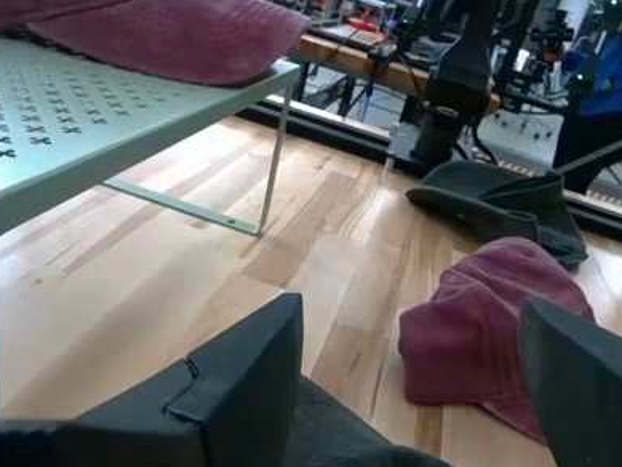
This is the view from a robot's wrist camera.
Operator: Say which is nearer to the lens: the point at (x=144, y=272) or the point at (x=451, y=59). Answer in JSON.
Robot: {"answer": "point at (x=144, y=272)"}
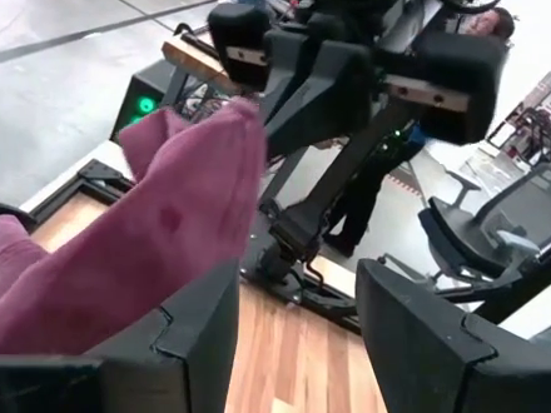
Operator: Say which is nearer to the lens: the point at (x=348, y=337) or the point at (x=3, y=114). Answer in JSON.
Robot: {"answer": "point at (x=348, y=337)"}
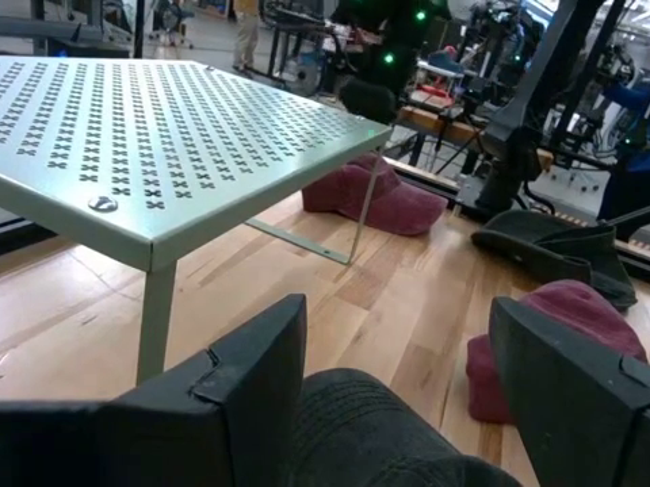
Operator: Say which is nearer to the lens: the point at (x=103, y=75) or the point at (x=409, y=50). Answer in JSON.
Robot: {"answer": "point at (x=103, y=75)"}
